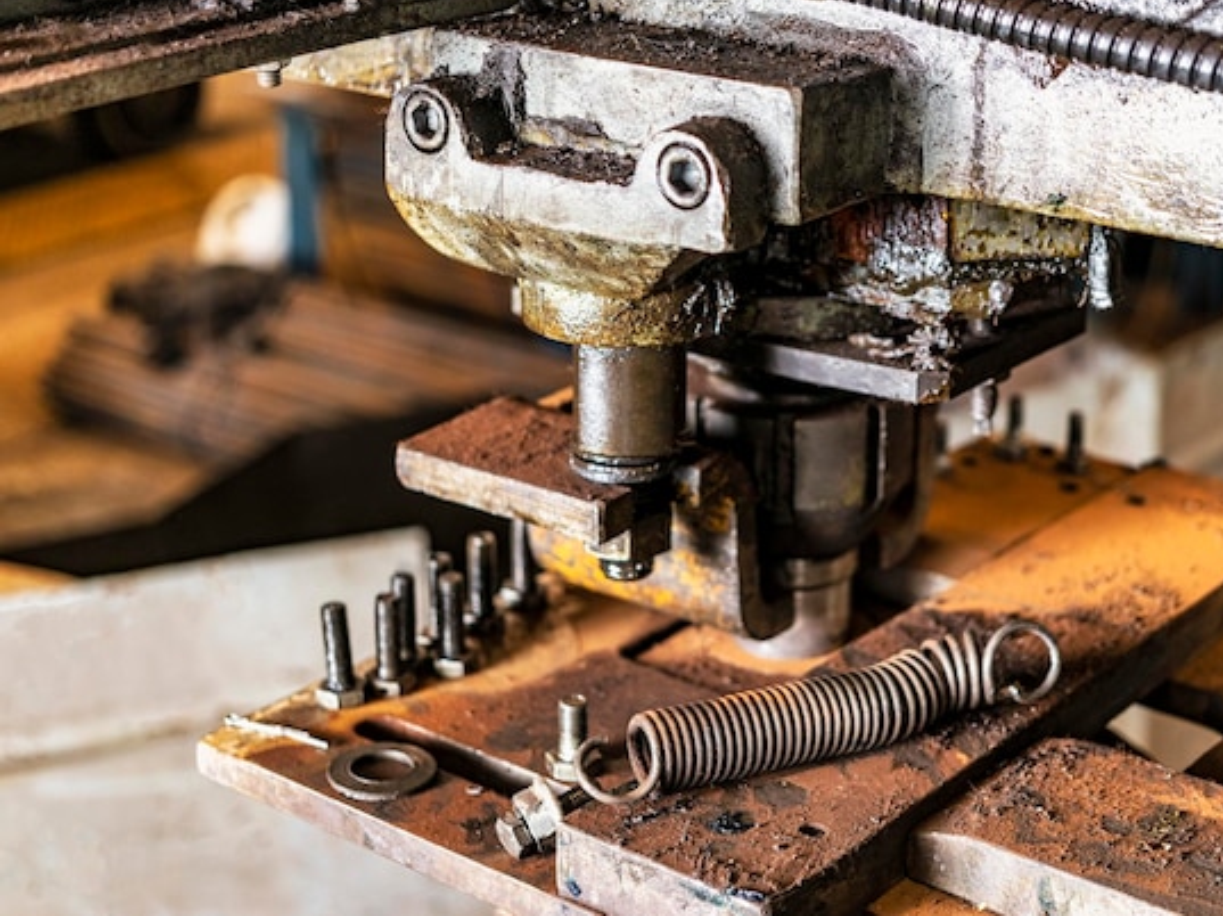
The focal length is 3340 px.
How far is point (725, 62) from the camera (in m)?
1.109
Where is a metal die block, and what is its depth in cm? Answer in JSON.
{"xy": [515, 470], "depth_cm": 121.2}
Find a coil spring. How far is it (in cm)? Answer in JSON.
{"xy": [816, 716], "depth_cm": 118.0}
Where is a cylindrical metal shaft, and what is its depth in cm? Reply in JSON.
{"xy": [627, 411], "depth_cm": 118.9}
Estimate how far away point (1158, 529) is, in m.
1.380
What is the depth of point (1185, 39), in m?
1.058
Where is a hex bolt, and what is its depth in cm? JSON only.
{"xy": [338, 661], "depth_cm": 128.0}
